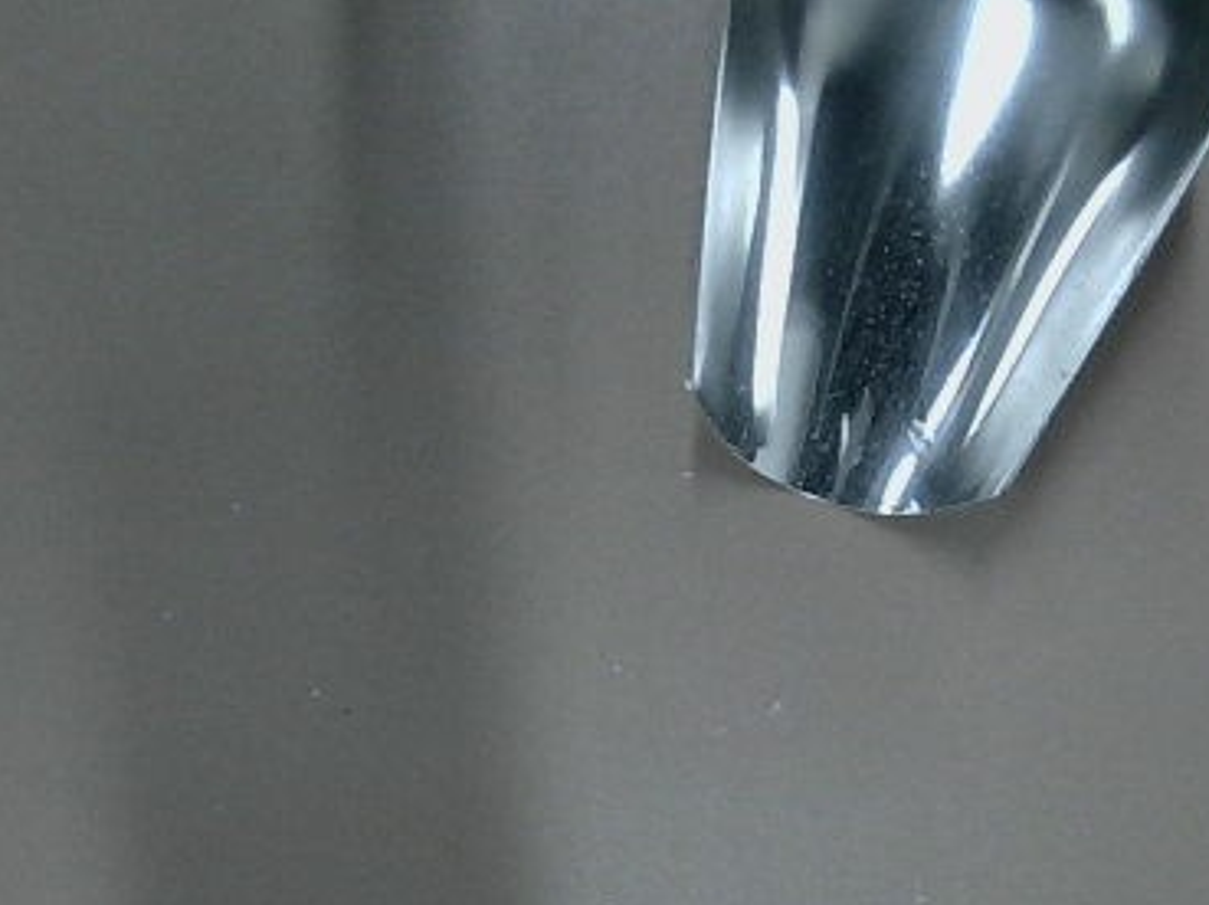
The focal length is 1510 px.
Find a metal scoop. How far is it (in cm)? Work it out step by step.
Location: (971, 168)
Endpoints: (705, 171), (1178, 215)
Apparent span = sqrt((1178 - 705)^2 + (215 - 171)^2) = 475 px
Physical span: about 9.2 cm
Distance from the camera = focal length * physical span / apparent span = 1510 * 9.2 / 475 = 29.2 cm
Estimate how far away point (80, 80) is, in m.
0.317
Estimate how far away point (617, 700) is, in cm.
33.1
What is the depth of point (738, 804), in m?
0.333
